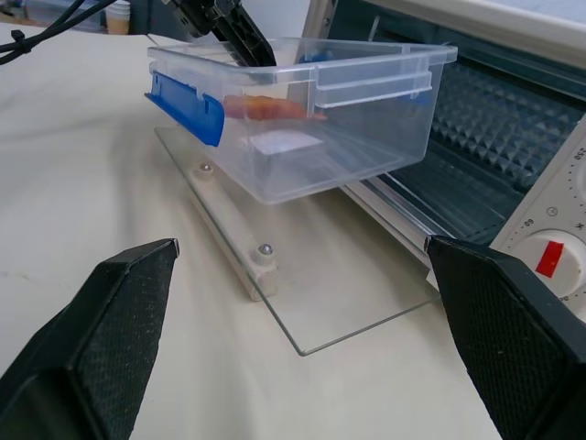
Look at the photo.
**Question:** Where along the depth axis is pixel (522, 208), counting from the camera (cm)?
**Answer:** 22.8 cm.

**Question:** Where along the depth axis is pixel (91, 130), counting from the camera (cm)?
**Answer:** 36.1 cm.

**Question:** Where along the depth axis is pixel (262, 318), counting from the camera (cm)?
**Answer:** 21.6 cm.

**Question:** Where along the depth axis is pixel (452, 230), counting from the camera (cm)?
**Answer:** 30.3 cm.

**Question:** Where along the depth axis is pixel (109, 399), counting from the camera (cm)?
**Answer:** 6.2 cm.

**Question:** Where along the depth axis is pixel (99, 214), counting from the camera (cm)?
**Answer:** 26.3 cm.

